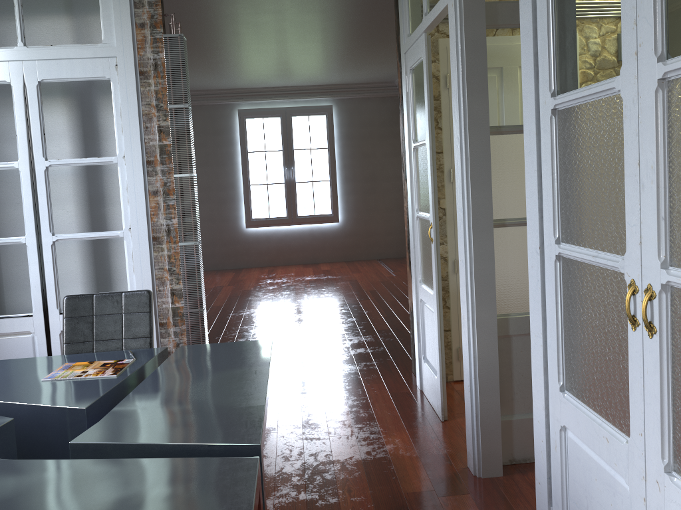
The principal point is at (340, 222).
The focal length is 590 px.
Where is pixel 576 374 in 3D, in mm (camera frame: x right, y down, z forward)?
(684, 442, 1702)

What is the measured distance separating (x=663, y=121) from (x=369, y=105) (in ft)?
29.5

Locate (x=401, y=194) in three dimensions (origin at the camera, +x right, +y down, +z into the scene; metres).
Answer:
(1.05, -0.48, 10.19)

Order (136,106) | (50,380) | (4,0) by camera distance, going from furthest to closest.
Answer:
(4,0) → (136,106) → (50,380)

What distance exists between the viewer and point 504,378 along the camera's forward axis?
9.22 feet

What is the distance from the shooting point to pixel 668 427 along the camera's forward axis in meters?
1.28

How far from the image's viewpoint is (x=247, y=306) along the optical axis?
685 centimetres

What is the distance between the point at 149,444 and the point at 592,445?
1.26 meters

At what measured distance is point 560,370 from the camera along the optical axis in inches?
70.5

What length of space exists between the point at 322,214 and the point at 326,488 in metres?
7.41

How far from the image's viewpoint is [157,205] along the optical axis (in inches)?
135

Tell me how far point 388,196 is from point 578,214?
337 inches

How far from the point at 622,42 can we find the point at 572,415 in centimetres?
104

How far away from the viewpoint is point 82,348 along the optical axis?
2.85 meters

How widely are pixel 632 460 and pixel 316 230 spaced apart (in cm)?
878

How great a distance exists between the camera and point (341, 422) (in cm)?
343

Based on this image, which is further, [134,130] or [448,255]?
[448,255]

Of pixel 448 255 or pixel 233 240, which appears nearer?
pixel 448 255

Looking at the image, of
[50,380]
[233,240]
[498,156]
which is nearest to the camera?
[50,380]

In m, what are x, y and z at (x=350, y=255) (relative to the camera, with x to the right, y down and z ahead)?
(0.18, 0.59, 10.19)

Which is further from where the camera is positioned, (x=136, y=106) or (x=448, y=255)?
(x=448, y=255)

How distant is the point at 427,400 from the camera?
12.1 feet

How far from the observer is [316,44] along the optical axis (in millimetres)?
6856
